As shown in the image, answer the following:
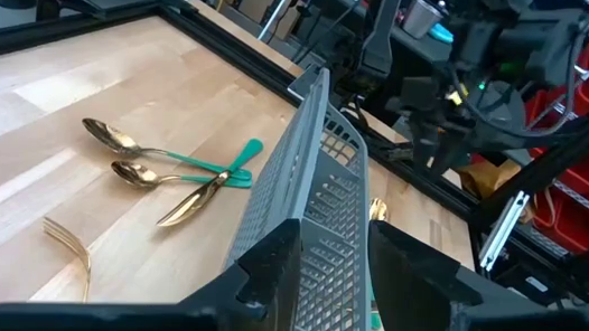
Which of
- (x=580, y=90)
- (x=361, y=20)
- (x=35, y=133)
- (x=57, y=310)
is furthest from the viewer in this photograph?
(x=580, y=90)

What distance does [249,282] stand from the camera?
0.215ft

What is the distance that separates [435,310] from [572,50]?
0.455 m

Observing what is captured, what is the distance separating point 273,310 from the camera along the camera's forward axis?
0.203 ft

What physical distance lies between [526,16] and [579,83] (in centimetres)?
198.1

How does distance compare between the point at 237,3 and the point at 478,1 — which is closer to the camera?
the point at 478,1

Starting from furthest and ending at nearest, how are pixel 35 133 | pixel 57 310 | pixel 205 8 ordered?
pixel 205 8 → pixel 35 133 → pixel 57 310

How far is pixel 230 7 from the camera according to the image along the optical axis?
3.142 m

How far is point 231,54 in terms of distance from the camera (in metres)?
0.686

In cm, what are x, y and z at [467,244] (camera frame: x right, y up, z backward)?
(30.9, -14.1, -64.5)

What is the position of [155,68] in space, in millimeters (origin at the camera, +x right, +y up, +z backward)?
(-212, 147, -551)

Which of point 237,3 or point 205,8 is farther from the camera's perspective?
point 237,3

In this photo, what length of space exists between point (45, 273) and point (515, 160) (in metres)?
1.036

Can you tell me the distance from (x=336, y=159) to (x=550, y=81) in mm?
245

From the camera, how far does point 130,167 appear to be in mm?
376

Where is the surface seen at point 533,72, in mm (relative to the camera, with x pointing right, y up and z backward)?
(260, 102, -396)

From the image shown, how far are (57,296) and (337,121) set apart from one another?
0.310 m

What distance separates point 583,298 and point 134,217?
83.1 cm

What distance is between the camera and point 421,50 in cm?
91.8

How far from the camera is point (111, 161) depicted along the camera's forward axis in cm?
39.0

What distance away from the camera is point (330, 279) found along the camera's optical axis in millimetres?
291

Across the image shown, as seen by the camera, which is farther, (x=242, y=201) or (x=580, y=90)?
(x=580, y=90)

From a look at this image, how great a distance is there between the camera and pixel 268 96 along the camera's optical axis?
0.663 m
